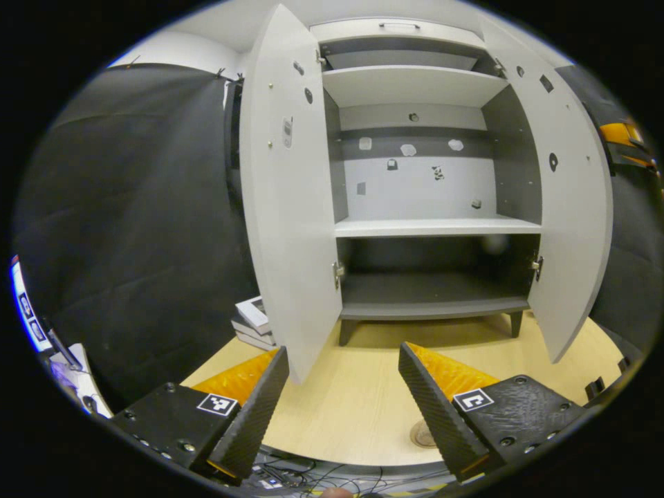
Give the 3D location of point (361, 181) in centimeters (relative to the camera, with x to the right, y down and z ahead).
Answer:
(8.7, -23.2, 63.6)

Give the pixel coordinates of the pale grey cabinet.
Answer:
(414, 83)

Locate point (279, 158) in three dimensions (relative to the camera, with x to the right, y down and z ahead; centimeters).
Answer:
(-5.7, -11.0, 21.2)

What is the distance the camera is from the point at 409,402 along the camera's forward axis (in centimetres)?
29.1

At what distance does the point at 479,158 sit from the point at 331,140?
0.45 m

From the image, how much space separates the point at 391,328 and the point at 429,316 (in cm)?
17.7

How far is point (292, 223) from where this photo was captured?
0.25 m

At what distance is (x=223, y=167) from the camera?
89.3 centimetres

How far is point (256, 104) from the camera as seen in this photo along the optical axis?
0.16 metres

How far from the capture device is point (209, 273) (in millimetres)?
872

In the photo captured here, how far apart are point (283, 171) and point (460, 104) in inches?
26.52

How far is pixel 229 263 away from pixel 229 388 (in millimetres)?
973

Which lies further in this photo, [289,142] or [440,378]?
[289,142]

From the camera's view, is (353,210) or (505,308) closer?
(505,308)

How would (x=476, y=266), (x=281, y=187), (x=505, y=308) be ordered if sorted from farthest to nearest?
(x=476, y=266)
(x=505, y=308)
(x=281, y=187)

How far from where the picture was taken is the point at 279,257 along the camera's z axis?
21.6 cm

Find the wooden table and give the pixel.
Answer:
(353, 409)

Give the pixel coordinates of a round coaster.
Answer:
[422,434]

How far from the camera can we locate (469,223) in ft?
1.23

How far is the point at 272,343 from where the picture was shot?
0.50 meters
